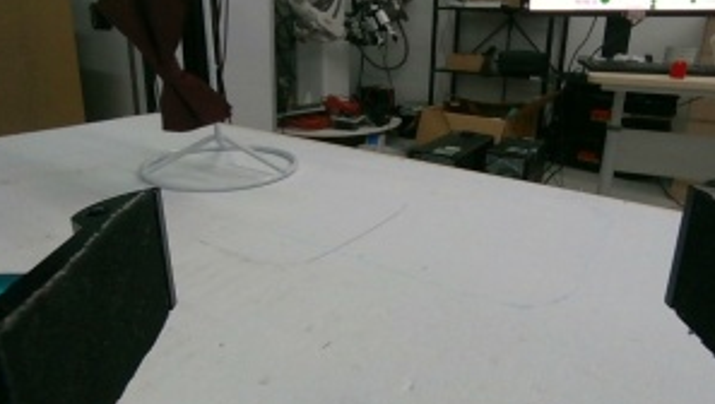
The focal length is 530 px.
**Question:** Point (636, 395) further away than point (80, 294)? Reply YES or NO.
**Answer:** YES

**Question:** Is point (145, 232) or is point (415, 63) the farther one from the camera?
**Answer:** point (415, 63)

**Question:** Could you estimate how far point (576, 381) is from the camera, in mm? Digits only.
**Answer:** 205

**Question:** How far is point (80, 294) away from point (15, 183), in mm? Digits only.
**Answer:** 432

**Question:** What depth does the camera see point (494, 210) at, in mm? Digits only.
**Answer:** 378

